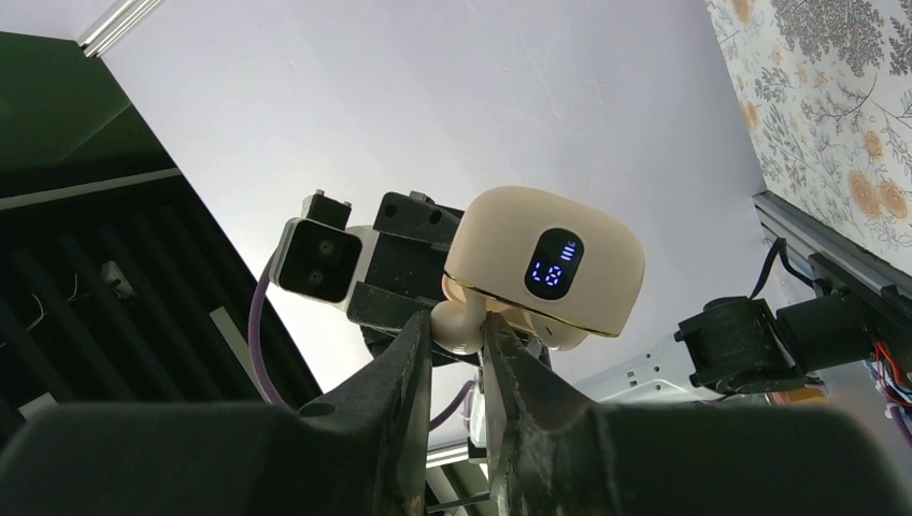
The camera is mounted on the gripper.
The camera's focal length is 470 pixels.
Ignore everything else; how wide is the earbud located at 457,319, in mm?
15 millimetres
